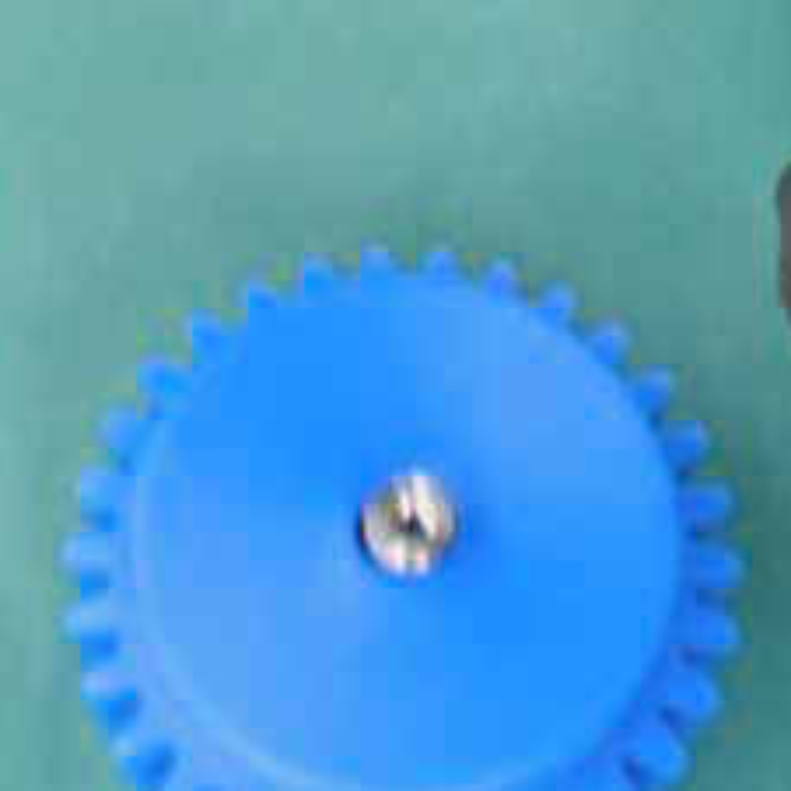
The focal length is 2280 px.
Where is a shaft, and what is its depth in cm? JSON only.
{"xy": [404, 526], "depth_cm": 29.1}
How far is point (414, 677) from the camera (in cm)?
28.5
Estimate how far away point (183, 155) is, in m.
0.358
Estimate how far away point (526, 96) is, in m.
0.363
